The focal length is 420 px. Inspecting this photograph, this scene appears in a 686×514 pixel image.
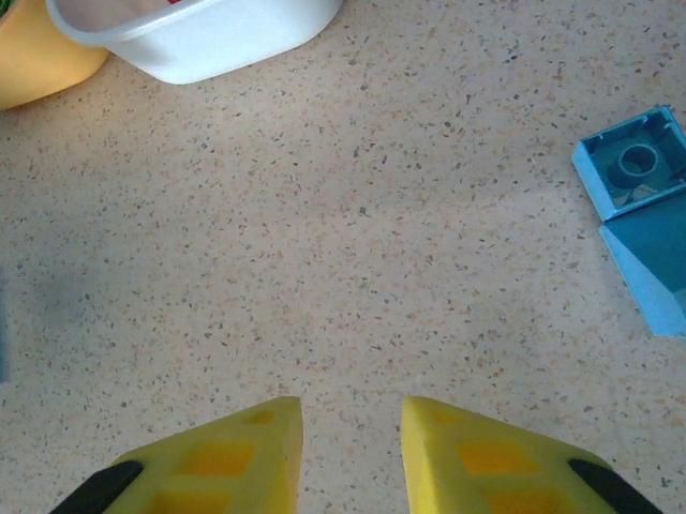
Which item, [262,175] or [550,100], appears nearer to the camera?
[550,100]

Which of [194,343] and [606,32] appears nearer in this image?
[606,32]

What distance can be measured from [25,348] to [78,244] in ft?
0.262

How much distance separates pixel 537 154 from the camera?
0.621 ft

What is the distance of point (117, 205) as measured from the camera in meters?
0.271

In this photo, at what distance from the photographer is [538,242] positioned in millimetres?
184

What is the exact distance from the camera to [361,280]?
20.9cm

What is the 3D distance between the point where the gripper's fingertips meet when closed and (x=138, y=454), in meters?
0.044

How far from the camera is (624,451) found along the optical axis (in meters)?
0.163

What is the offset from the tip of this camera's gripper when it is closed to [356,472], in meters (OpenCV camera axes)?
(0.004, 0.065, 0.103)

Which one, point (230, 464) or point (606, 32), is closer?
point (230, 464)

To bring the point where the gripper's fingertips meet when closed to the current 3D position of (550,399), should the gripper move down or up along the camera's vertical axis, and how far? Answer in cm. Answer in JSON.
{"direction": "down", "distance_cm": 2.3}

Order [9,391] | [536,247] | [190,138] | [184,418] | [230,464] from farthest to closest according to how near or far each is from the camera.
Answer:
[9,391] > [190,138] > [184,418] > [536,247] > [230,464]

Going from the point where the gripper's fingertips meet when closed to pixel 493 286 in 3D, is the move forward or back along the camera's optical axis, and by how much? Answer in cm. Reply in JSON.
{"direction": "forward", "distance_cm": 9.5}

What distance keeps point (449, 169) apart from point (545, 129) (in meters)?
0.046

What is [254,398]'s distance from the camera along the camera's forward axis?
0.219 metres

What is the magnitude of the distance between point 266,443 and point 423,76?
7.78 inches

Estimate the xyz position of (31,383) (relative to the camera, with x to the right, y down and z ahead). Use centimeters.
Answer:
(-20.6, 8.1, 27.4)

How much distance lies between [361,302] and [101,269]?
0.578 ft

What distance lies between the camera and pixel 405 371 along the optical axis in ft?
0.640

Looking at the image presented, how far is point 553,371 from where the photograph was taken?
0.175m

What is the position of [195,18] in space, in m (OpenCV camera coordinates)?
(-0.069, -0.112, 0.192)

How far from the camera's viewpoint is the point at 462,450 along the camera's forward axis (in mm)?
68

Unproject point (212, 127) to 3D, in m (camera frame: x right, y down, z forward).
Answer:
(-0.080, -0.081, 0.253)

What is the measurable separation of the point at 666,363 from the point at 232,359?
0.198m

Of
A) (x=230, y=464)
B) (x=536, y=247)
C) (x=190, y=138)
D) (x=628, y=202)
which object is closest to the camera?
(x=230, y=464)

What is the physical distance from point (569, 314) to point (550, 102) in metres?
0.097
